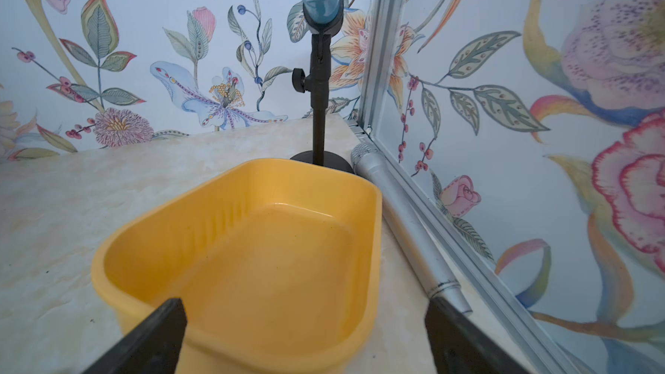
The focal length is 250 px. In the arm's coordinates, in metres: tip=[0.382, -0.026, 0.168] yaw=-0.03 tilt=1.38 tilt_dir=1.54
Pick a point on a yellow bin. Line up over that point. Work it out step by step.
Yellow bin: pixel (264, 245)
Going straight down, the gripper lands at: (306, 346)
Gap right in the image ≈ -0.049 m
Gap up in the image ≈ 0.133 m
Image right, in the arm's axes = (cos(yaw), sin(yaw)) = (cos(-0.03), sin(-0.03)) = (1.000, -0.030)
Image up, in the arm's axes = (-sin(yaw), cos(yaw)) = (0.030, 1.000)
Move = gap right · image right + gap up · image up = -0.049 · (1.000, -0.030) + 0.133 · (0.030, 1.000) = (-0.045, 0.134) m
New position = tip + move = (0.382, -0.026) + (-0.045, 0.134) = (0.337, 0.108) m
Length of the move = √((-0.045)² + 0.134²) = 0.141 m
Lined up already (within 0.02 m)? 0.141 ≥ 0.02, so no
